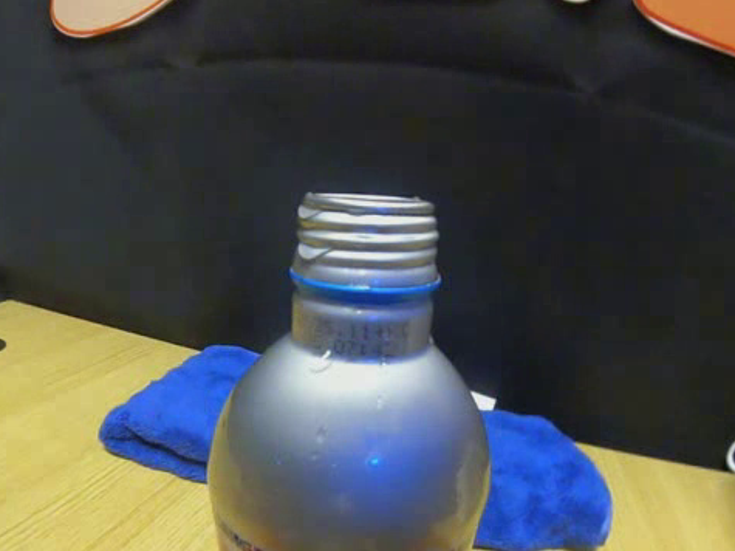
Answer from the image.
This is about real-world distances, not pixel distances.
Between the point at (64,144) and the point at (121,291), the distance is 8in.
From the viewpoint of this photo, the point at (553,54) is 12in away.
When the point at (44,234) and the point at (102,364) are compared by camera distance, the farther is the point at (44,234).
